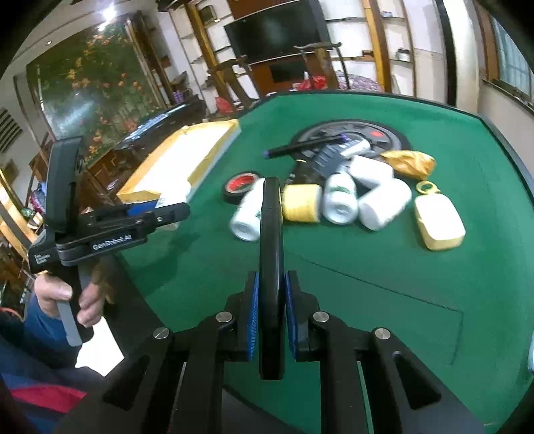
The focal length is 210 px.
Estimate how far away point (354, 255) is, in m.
0.206
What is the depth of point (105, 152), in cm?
195.4
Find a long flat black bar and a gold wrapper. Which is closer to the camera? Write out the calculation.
Long flat black bar: pixel (271, 230), depth ≈ 12.7 cm
Gold wrapper: pixel (409, 164), depth ≈ 21.0 cm
Compare the depths: 12.7 < 21.0
Closer: long flat black bar
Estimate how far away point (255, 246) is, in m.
0.250
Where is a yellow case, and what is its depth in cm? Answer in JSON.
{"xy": [439, 220], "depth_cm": 17.0}
